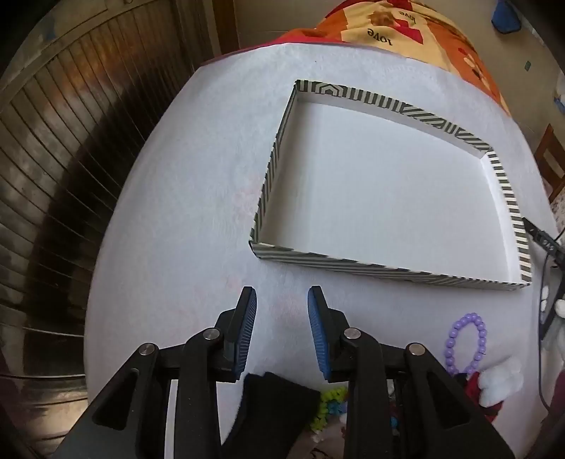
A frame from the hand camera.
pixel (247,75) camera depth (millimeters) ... 259
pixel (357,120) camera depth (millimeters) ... 240
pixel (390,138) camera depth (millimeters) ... 230
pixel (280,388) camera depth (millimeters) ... 121
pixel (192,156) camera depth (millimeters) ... 215
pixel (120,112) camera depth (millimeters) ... 247
